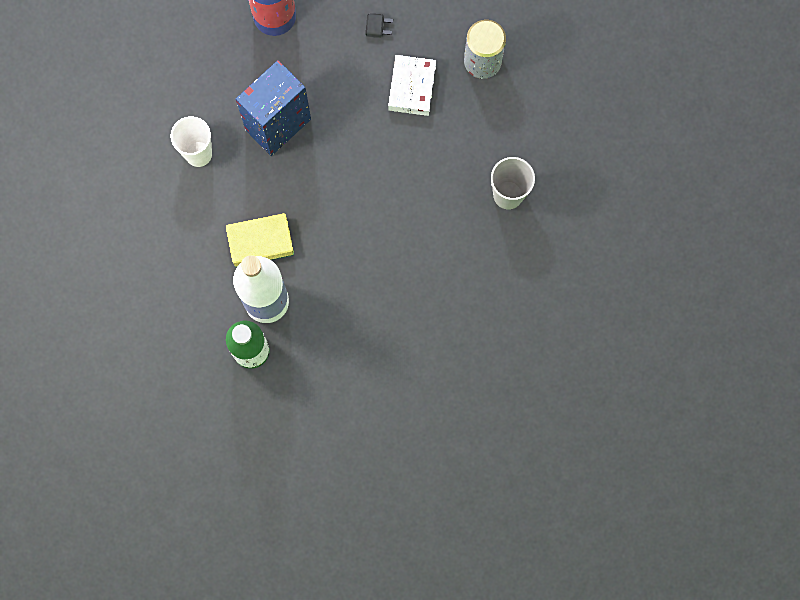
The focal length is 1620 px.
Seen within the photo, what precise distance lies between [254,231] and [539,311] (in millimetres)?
501

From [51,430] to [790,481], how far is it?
123.6cm

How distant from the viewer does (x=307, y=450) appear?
2.697 meters

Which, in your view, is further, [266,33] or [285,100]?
[266,33]

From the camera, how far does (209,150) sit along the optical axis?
2.724m

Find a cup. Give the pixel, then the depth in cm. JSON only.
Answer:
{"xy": [192, 140], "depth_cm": 277.7}

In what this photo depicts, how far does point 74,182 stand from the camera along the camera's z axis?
9.121ft

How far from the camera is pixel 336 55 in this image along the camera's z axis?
2823 millimetres

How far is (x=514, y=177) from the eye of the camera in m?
2.753

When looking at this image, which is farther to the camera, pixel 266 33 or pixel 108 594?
pixel 266 33

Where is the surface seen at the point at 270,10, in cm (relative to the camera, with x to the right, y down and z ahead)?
(-21.7, -48.5, 270.7)

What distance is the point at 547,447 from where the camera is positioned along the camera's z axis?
2699 millimetres

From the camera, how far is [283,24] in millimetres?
2788

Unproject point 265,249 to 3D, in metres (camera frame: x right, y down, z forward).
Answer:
(-0.226, -0.085, 2.720)

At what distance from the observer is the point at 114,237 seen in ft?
9.064

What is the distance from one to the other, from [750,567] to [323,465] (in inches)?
28.54

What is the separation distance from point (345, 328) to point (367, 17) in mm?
549
